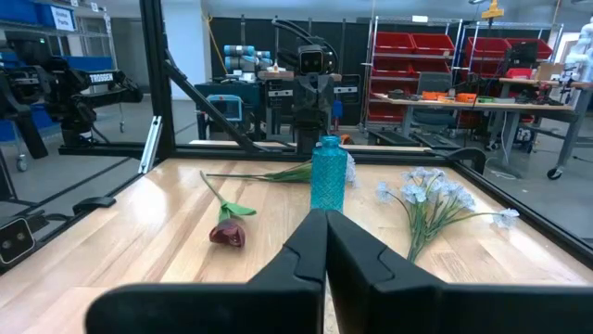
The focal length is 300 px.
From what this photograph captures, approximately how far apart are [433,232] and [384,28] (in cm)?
449.2

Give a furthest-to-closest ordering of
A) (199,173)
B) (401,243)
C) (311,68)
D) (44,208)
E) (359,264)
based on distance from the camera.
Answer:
1. (44,208)
2. (199,173)
3. (311,68)
4. (401,243)
5. (359,264)

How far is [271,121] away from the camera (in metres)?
2.952

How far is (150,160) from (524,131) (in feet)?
15.039

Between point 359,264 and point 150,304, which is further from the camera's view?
point 359,264

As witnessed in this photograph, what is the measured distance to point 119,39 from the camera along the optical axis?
446.9cm

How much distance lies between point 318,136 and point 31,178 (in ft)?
10.615

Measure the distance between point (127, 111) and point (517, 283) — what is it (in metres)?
5.783

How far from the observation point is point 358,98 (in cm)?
62.1

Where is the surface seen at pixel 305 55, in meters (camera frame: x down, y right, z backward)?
(-0.219, 0.014, -0.577)

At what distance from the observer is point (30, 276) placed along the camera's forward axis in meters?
0.345

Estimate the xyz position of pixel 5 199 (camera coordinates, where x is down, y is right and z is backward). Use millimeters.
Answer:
(238, -2295, -2322)

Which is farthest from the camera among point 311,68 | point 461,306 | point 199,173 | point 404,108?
point 404,108

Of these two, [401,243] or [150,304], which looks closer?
[150,304]

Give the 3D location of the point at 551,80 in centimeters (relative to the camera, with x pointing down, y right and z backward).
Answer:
(-92.4, 265.9, -309.7)

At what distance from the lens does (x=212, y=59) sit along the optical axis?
183.45 inches

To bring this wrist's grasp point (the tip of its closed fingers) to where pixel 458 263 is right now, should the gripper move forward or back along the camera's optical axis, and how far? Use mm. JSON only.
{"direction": "forward", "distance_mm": 278}

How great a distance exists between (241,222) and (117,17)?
523.0 cm

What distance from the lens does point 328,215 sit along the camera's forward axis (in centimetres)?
9.9

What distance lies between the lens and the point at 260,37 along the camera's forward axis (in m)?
4.410

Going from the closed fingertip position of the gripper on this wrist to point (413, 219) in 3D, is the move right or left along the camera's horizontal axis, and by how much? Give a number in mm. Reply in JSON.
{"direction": "right", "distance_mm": 179}

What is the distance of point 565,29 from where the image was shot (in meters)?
4.045

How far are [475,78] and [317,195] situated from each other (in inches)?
140.17

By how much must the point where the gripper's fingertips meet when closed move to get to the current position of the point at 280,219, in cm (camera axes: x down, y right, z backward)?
(6.4, -3.9, -37.7)

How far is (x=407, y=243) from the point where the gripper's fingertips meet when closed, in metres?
0.361

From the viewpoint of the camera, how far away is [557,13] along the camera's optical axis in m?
4.027

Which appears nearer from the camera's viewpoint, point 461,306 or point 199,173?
point 461,306
